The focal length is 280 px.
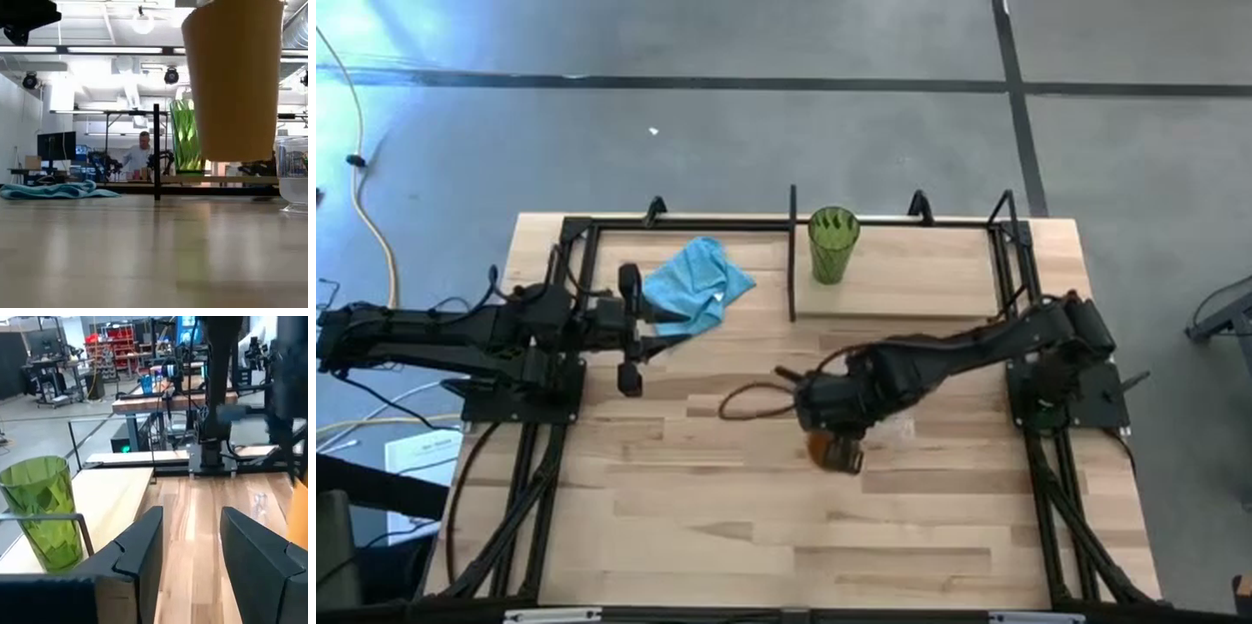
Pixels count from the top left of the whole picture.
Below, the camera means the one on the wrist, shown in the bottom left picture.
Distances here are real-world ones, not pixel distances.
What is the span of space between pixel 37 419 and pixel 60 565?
16.920 feet

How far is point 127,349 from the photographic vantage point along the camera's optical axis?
521.2 centimetres

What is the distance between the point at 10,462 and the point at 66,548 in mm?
3376

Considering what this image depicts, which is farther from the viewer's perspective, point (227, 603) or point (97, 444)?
point (97, 444)

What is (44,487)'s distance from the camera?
1.148 feet

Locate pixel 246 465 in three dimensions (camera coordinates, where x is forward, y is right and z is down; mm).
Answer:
(719, 246, -13)

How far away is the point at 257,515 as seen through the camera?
0.554 m

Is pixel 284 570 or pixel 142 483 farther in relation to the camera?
pixel 142 483

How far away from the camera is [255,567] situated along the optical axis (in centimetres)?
7.1

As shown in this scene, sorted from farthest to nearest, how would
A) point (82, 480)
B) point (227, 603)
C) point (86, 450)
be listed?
point (86, 450) → point (82, 480) → point (227, 603)

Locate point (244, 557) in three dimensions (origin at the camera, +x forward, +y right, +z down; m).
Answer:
(0.078, 0.026, 0.025)

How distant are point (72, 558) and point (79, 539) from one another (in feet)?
0.093

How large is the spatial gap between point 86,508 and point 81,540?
14.5 centimetres

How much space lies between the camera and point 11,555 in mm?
468

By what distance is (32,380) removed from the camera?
18.377 ft

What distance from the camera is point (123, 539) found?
0.252 ft

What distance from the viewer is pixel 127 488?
2.081 feet

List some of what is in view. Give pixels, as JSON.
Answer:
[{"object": "green tumbler", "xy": [42, 509]}]
